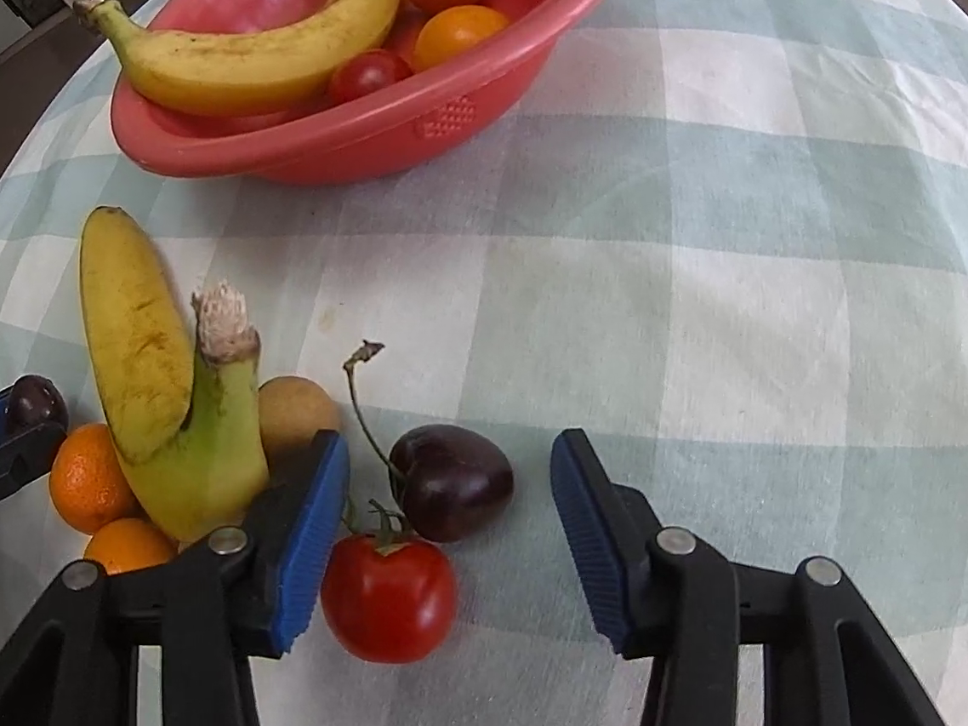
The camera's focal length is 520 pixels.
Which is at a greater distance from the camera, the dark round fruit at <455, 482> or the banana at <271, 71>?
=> The banana, I'd say.
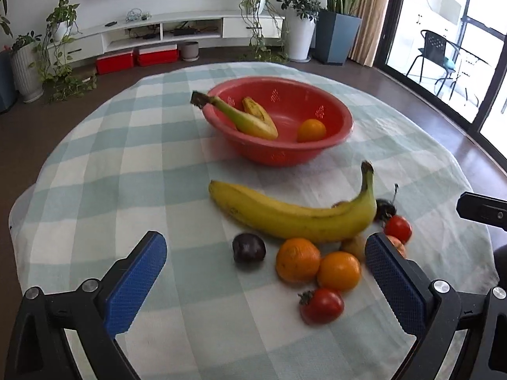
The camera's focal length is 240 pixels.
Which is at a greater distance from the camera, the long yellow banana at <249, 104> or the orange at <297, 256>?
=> The long yellow banana, I'd say.
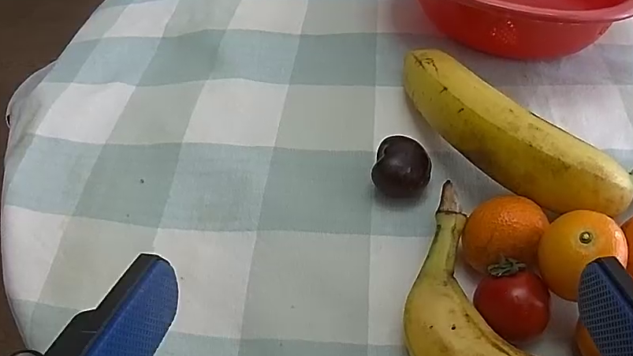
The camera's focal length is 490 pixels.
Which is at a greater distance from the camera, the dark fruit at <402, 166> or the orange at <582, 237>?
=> The dark fruit, I'd say.
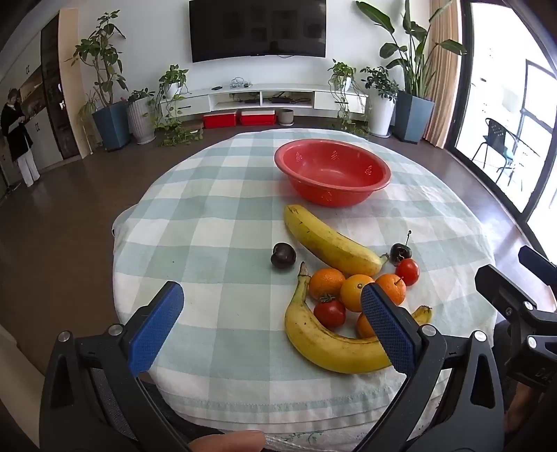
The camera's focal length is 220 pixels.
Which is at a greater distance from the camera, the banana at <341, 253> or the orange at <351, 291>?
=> The banana, I'd say.
